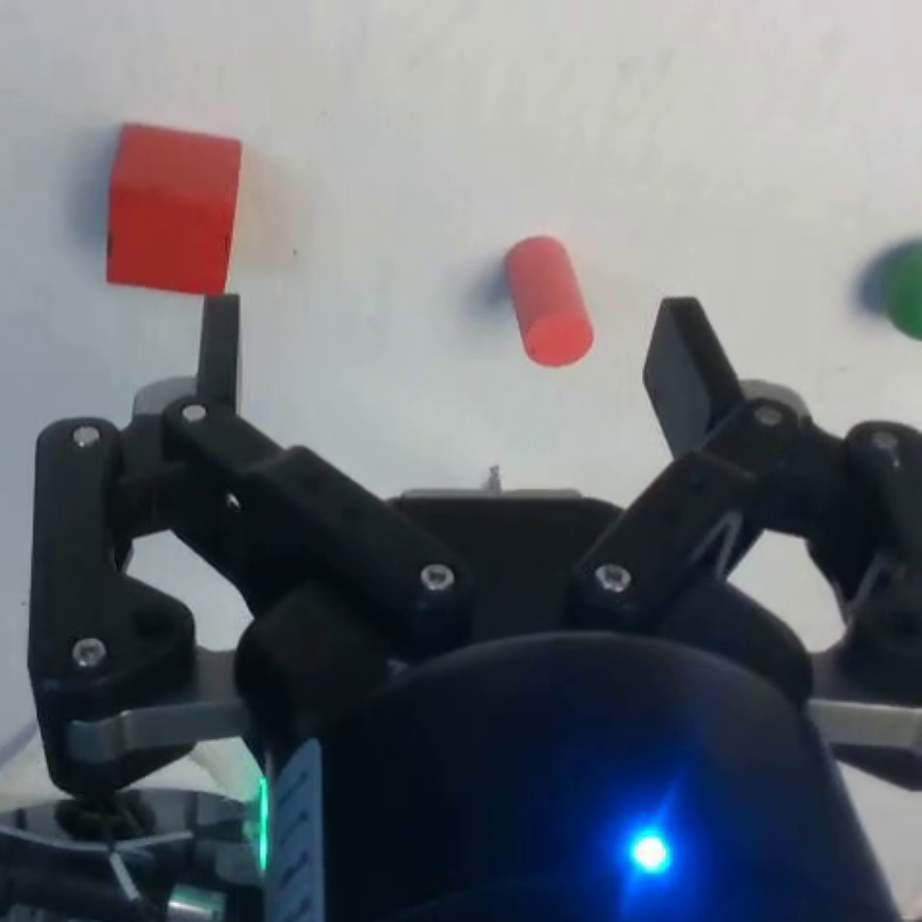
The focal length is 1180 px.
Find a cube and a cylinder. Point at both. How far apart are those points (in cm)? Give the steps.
Cube: at (175, 206), depth ~ 46.5 cm
Cylinder: at (548, 299), depth ~ 49.6 cm
Gap across the image ~ 15.6 cm
Depth gap = 49.6 - 46.5 = 3.1 cm
Total distance = sqrt(gap across the image**2 + depth gap**2) = sqrt(15.6**2 + 3.1**2) = 15.9 cm
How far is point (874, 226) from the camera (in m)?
0.53
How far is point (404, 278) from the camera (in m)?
0.55
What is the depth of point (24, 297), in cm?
55.4
